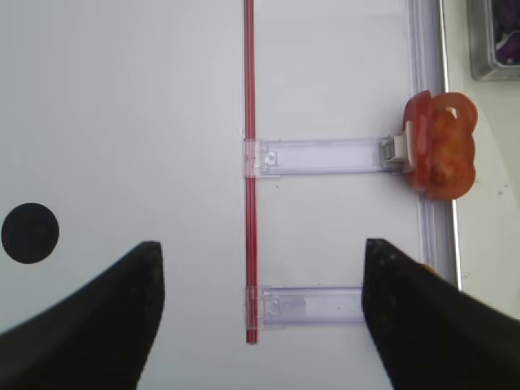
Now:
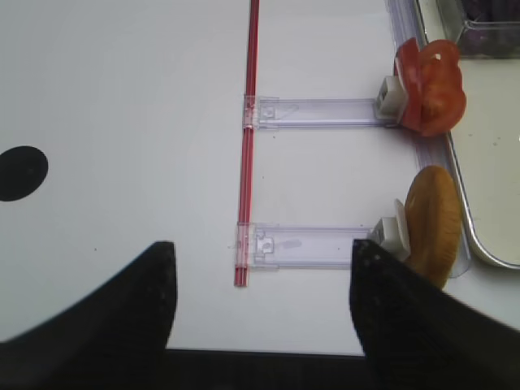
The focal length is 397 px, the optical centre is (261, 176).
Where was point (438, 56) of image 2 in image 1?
[454, 112]
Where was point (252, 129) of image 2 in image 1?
[254, 179]
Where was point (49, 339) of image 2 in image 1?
on the gripper
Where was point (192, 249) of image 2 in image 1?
[206, 309]
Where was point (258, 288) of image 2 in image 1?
[268, 345]
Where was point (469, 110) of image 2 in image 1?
[480, 151]
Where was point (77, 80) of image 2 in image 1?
[64, 119]
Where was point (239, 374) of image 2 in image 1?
out of view
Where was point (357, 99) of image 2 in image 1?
[364, 139]
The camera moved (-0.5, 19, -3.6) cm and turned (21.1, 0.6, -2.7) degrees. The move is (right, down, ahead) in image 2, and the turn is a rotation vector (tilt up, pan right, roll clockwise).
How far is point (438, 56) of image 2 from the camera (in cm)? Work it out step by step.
Match in image 1: (454, 112)
Lens distortion: small
Corrected for the turn = (454, 112) rotated by (-21.1, -0.6, 2.7) degrees = (451, 269)
Shift in y = 269 − 56 = 213 px
Pixels from centre = 269 − 176 = 93 px
Depth = (focal length × move down − pixels from centre × move ahead) / shift = (397 × 19 − 93 × (-3.6)) / 213 = (7543 − (-334.8)) / 213 = 7877.8 / 213 = 37.0 cm
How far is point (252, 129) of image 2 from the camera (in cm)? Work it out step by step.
Match in image 1: (254, 179)
Lens distortion: small
Corrected for the turn = (254, 179) rotated by (-21.1, -0.6, 2.7) degrees = (245, 332)
Shift in y = 332 − 129 = 203 px
Pixels from centre = 332 − 176 = 156 px
Depth = (focal length × move down − pixels from centre × move ahead) / shift = (397 × 19 − 156 × (-3.6)) / 203 = (7543 − (-561.6)) / 203 = 8104.6 / 203 = 39.9 cm
